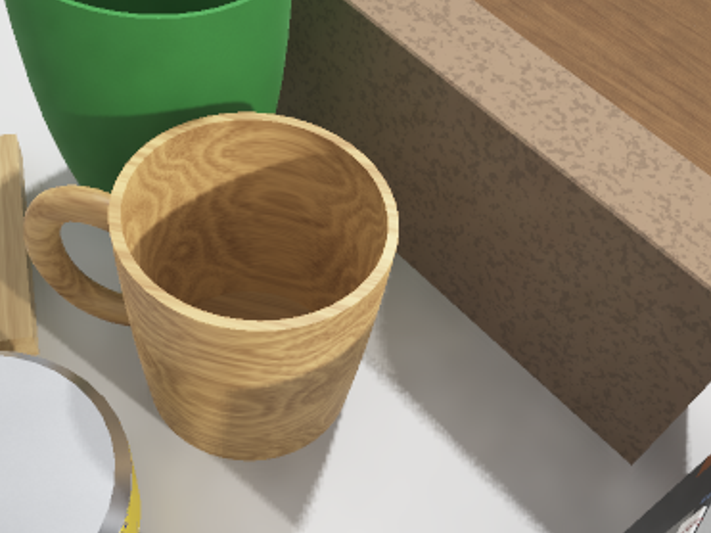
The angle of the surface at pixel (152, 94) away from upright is 1 deg.
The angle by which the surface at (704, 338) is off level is 90 deg.
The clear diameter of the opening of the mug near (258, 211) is 7 cm.
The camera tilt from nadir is 39 deg.
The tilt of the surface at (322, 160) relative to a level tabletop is 89 deg.
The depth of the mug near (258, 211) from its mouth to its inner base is 8 cm.
